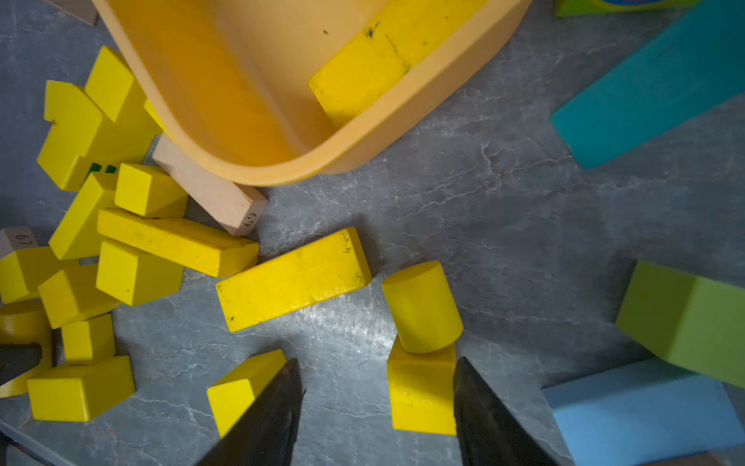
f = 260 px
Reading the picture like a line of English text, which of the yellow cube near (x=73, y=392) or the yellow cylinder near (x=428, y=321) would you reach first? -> The yellow cube
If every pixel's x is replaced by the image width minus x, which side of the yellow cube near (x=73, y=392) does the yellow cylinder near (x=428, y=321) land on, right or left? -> Left
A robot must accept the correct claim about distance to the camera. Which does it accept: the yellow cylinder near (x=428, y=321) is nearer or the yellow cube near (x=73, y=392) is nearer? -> The yellow cylinder is nearer
